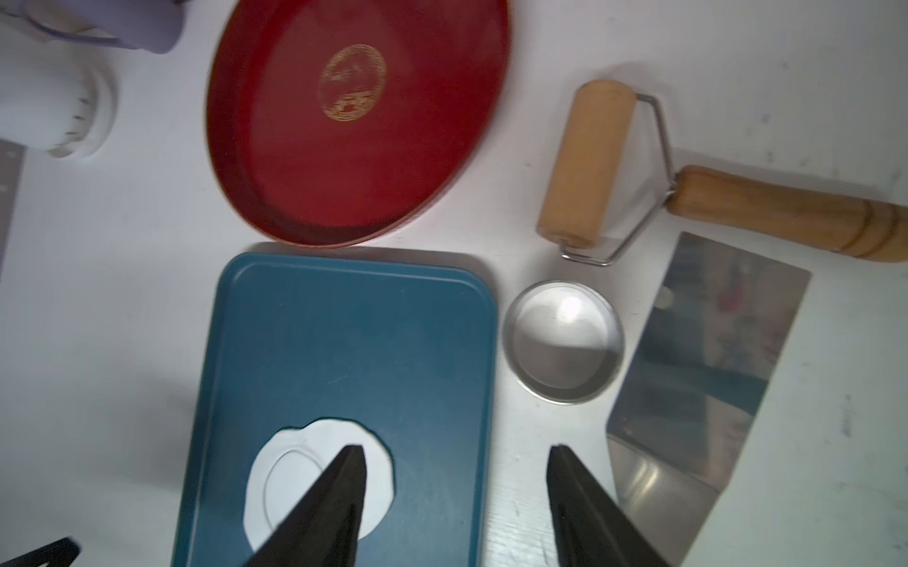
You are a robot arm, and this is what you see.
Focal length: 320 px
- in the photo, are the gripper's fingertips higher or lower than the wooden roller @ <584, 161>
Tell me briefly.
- The gripper's fingertips are lower in the photo.
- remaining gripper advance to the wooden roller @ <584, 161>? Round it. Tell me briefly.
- 14 cm along the approach axis.
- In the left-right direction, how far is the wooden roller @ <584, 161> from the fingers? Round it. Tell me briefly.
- Just about 8 cm to the right.
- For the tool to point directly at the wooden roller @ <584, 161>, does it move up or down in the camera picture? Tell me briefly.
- Up.
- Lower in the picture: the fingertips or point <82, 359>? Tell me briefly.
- In the picture, the fingertips appear lower than point <82, 359>.
